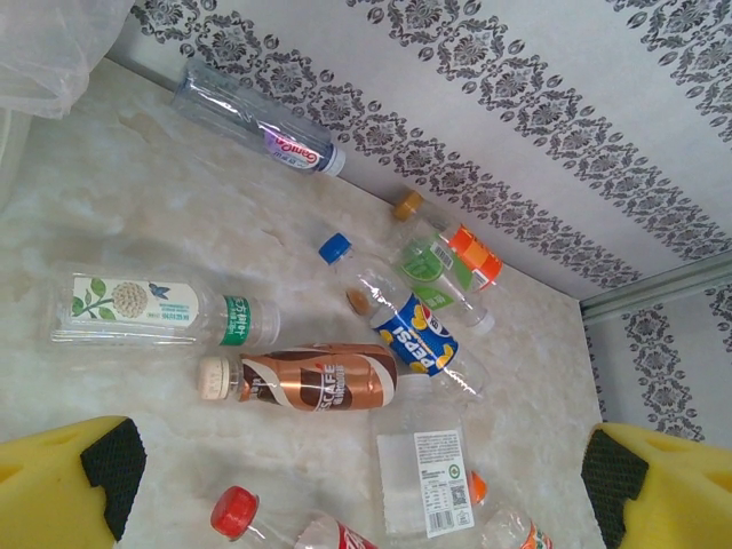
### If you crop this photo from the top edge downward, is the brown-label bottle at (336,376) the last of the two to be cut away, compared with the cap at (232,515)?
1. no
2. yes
1

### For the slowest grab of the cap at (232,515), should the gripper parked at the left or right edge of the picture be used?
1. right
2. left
1

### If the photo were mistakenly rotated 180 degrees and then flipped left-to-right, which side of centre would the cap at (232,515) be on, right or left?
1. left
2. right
1

